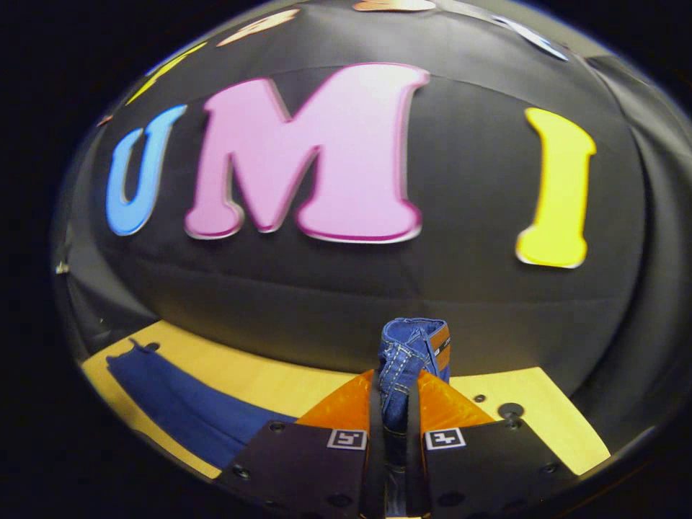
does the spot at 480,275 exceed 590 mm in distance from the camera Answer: no
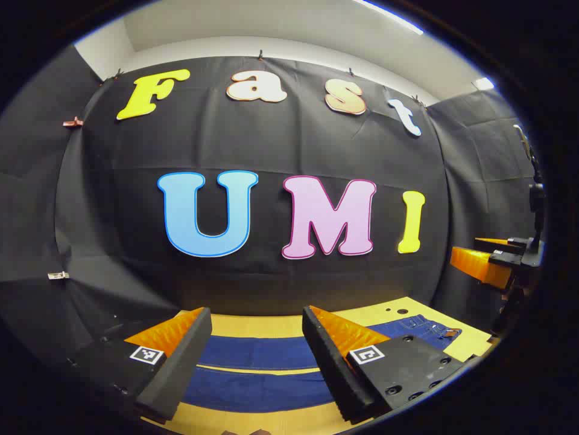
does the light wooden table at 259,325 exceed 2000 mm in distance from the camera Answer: no
